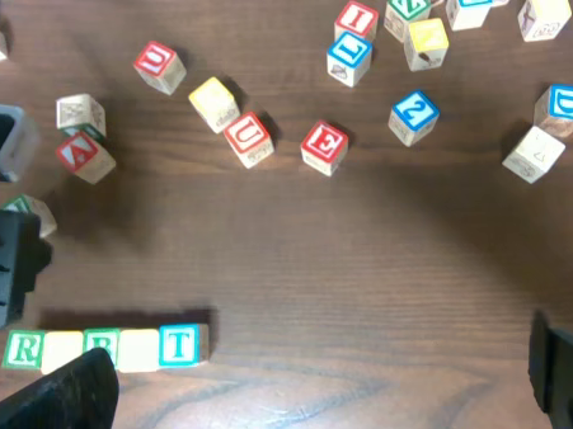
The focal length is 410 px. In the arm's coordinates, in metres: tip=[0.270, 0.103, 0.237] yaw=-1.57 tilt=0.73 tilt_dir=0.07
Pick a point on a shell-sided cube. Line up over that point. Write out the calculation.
Shell-sided cube: pixel (351, 50)
Going straight down, the gripper lands at: (333, 359)
Gap right in the picture ≈ 0.016 m
Gap up in the picture ≈ 0.262 m
Picture right, in the arm's axes = (cos(yaw), sin(yaw)) = (cos(-1.57), sin(-1.57)) = (0.001, -1.000)
Picture up, in the arm's axes = (-sin(yaw), cos(yaw)) = (1.000, 0.001)
Move = gap right · picture right + gap up · picture up = 0.016 · (0.001, -1.000) + 0.262 · (1.000, 0.001) = (0.262, -0.016) m
Target = tip + move = (0.270, 0.103) + (0.262, -0.016) = (0.532, 0.087) m
Distance to move = √(0.262² + (-0.016)²) = 0.262 m
Lined up to begin with (within 0.02 m)? 0.262 ≥ 0.02, so no
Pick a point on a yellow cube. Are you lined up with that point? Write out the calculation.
Yellow cube: pixel (139, 342)
Going straight down, the gripper lands at: (333, 359)
Gap right in the picture ≈ -0.147 m
Gap up in the picture ≈ 0.011 m
Picture right, in the arm's axes = (cos(yaw), sin(yaw)) = (cos(-1.57), sin(-1.57)) = (0.001, -1.000)
Picture up, in the arm's axes = (-sin(yaw), cos(yaw)) = (1.000, 0.001)
Move = gap right · picture right + gap up · picture up = -0.147 · (0.001, -1.000) + 0.011 · (1.000, 0.001) = (0.011, 0.147) m
Target = tip + move = (0.270, 0.103) + (0.011, 0.147) = (0.281, 0.250) m
Distance to move = √(0.011² + 0.147²) = 0.147 m
Lined up (within 0.02 m)? 0.147 ≥ 0.02, so no
